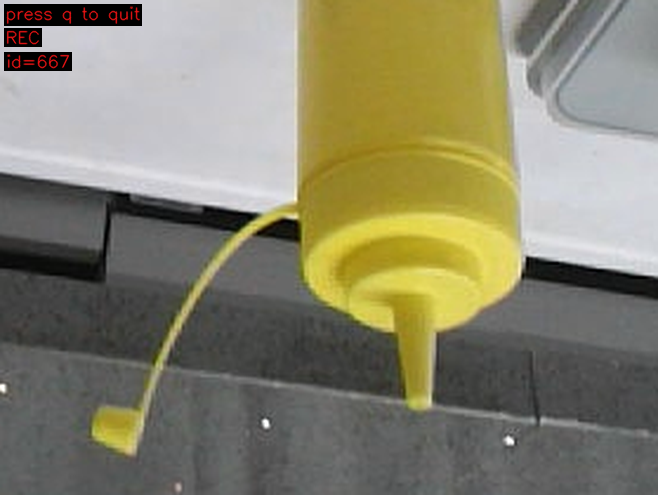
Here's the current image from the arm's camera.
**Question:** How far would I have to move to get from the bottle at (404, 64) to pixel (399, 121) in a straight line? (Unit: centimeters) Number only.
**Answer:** 2.0

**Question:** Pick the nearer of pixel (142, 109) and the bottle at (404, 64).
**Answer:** bottle at (404, 64)

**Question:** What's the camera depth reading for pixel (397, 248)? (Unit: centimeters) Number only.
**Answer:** 31.1

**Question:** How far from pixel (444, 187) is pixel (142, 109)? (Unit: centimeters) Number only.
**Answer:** 25.4

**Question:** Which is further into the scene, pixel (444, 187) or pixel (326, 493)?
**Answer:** pixel (326, 493)

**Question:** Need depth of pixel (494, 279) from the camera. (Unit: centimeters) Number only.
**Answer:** 33.1

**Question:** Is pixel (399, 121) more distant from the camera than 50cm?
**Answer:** No.

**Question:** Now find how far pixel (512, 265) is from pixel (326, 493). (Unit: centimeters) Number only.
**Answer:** 40.3

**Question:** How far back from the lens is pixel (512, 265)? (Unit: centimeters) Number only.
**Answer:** 32.4

